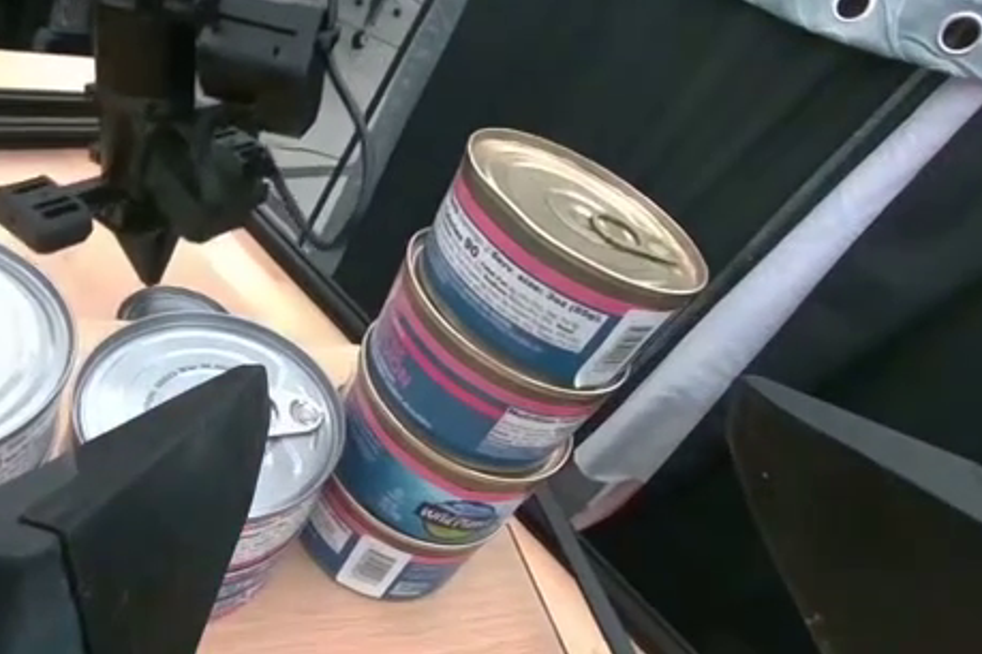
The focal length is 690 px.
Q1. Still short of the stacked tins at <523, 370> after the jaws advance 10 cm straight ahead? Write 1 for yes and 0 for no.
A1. 0

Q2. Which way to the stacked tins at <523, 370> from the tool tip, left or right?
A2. Right.

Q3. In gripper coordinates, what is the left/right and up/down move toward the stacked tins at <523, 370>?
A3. Right 1.4 cm / down 4.2 cm.

